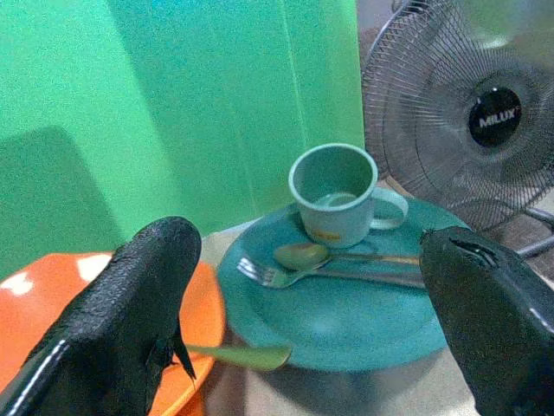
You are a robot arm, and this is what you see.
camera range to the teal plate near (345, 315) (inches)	11.2
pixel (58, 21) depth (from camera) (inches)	12.3
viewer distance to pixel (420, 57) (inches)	21.8
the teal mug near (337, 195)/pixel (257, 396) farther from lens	teal mug near (337, 195)
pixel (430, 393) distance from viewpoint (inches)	9.1
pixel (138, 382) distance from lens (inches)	2.6
